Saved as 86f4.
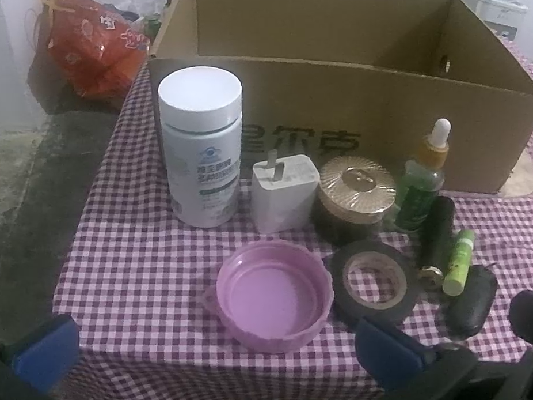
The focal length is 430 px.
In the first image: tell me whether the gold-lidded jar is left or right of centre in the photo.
Right
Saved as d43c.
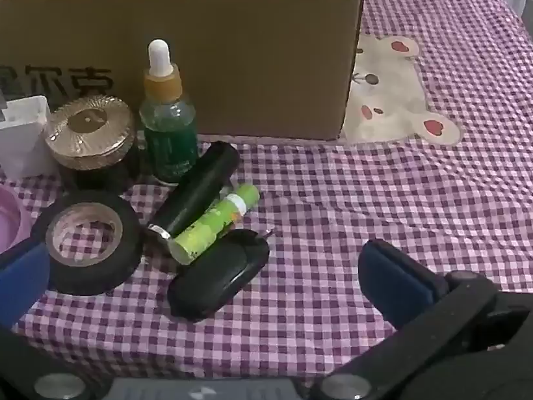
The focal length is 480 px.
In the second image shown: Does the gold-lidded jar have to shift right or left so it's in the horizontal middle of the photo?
Right
